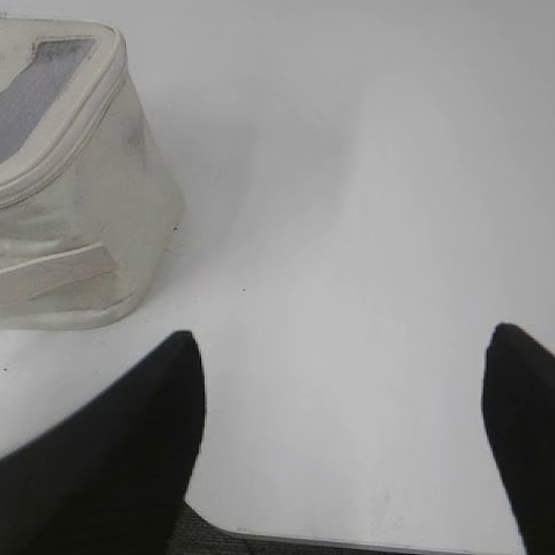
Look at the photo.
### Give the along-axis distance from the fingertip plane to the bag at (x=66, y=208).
187 millimeters

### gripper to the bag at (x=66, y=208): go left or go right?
Left

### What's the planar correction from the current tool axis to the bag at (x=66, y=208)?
Left 143 millimeters, down 28 millimeters

